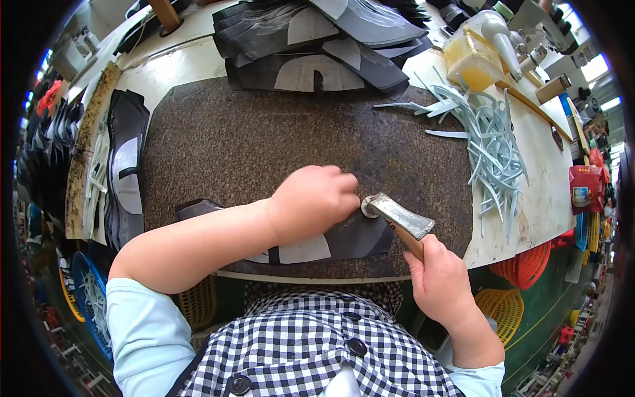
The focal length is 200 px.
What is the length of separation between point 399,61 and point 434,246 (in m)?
0.327

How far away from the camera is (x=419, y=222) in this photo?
155 millimetres

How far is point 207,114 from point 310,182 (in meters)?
0.244

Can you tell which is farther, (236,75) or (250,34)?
(236,75)

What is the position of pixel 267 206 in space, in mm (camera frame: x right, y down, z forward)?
(-63, 9, 217)

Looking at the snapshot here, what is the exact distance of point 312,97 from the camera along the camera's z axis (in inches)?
11.95

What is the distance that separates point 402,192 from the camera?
30.1cm

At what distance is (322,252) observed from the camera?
277 mm

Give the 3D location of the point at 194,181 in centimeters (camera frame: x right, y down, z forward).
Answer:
(-21.1, -2.7, 28.0)

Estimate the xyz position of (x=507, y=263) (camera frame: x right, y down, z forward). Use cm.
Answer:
(132.3, 47.2, 95.5)

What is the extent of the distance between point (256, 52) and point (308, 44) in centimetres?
8.3

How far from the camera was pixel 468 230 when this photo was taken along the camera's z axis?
1.009ft

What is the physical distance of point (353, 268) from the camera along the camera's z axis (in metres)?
0.287

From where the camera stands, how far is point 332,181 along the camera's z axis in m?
0.218

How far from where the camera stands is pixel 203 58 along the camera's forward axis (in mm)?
321

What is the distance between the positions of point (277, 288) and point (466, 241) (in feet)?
1.187

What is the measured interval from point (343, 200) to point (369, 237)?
0.100 meters

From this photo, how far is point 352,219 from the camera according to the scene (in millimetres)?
291

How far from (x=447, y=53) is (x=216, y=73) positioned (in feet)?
1.761

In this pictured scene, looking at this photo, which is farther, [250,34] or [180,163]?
[180,163]
